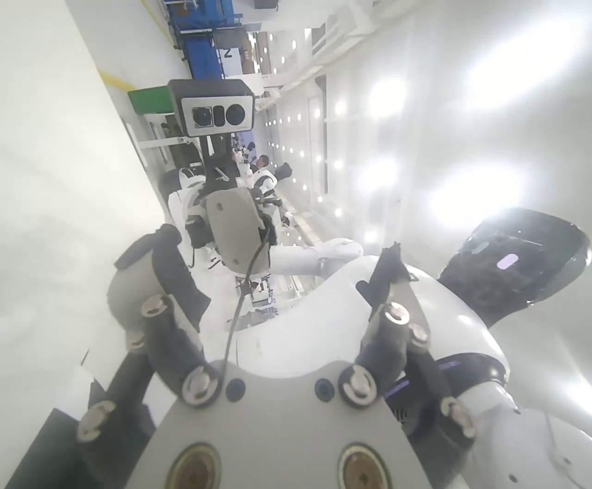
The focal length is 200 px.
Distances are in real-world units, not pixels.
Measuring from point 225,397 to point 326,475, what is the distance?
3.1cm

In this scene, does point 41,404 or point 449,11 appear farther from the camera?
point 449,11

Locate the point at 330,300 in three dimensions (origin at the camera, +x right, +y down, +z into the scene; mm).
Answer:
(83, 104, 374)

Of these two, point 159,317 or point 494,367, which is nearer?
point 159,317

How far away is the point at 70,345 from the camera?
8.75 inches

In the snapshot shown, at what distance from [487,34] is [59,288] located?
3.30 m

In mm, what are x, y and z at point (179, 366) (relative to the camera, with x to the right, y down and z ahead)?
(-36, 42, 71)

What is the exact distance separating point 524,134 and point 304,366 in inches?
109.60

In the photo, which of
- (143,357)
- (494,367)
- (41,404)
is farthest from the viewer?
(494,367)

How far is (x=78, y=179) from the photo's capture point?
0.28 m

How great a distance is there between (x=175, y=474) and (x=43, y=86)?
421 millimetres

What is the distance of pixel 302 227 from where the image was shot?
6.62 metres

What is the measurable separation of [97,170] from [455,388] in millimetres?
600

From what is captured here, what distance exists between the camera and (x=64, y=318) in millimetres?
221

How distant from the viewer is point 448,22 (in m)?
2.16

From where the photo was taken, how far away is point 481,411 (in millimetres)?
249

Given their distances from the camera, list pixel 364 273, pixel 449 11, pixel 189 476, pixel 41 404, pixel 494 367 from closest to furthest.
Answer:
1. pixel 189 476
2. pixel 41 404
3. pixel 494 367
4. pixel 364 273
5. pixel 449 11

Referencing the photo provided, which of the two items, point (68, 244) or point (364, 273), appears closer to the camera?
point (68, 244)

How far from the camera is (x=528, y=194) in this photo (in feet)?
6.02

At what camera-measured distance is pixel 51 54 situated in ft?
0.92

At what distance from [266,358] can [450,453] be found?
12.04 inches

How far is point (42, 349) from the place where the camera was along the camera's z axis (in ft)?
0.64

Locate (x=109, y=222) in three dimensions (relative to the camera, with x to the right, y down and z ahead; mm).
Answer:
(-283, -32, 334)
